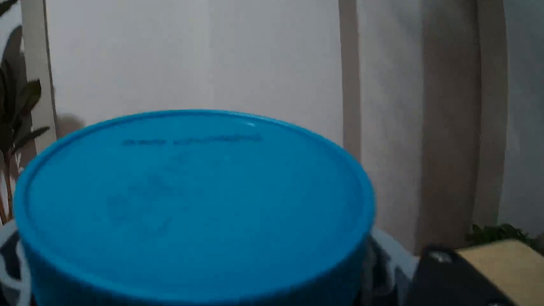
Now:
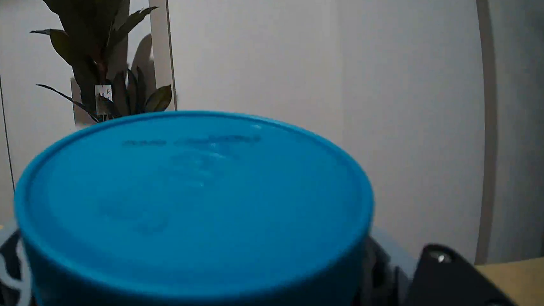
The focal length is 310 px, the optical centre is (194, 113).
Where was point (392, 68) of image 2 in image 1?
[254, 65]
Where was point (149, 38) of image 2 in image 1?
[20, 30]
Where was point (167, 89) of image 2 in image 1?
[36, 83]
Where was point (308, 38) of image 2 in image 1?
[183, 34]
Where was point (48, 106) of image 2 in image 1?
out of view
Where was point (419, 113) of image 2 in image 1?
[279, 107]
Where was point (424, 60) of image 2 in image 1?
[285, 58]
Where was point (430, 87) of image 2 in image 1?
[289, 83]
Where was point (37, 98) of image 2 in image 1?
out of view
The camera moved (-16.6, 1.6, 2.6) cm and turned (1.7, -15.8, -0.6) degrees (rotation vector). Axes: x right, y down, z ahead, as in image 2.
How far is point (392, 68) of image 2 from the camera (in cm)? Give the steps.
Same point in image 1: (254, 65)
Lens distortion: too large to triangulate
Depth by eye ≈ 108.1 cm
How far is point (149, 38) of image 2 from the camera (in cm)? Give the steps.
Same point in image 1: (20, 30)
Lens distortion: too large to triangulate
Depth by eye ≈ 141.1 cm
